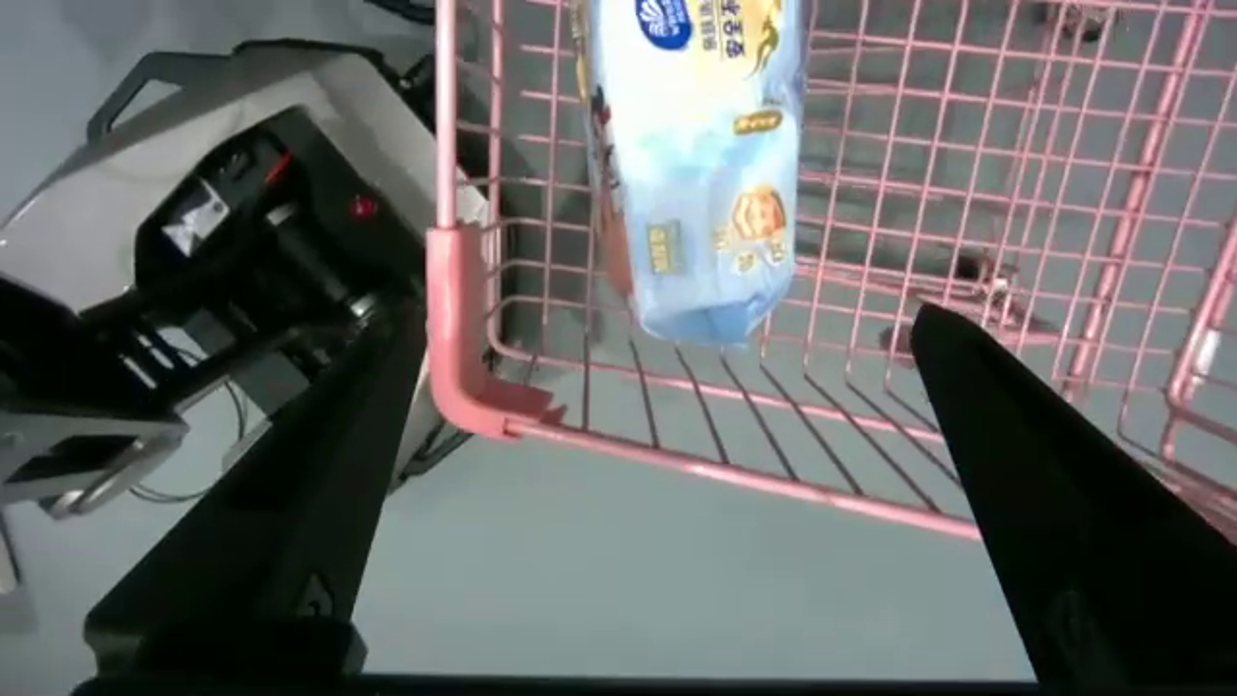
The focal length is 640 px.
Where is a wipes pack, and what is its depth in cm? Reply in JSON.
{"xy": [700, 165], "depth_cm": 23.1}
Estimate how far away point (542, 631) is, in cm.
116.0
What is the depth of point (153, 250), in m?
0.808
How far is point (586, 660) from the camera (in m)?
1.169
